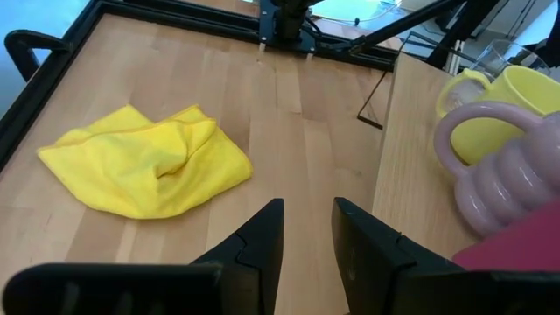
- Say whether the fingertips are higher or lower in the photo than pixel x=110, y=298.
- Higher.
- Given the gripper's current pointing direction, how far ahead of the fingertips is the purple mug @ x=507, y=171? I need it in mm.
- ~115 mm.
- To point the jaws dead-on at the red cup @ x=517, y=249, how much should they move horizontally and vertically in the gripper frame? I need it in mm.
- Right 148 mm / down 66 mm.
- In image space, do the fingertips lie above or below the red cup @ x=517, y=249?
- Above.
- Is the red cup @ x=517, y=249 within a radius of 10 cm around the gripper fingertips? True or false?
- False.
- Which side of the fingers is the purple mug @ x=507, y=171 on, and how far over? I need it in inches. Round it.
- Right 7 in.
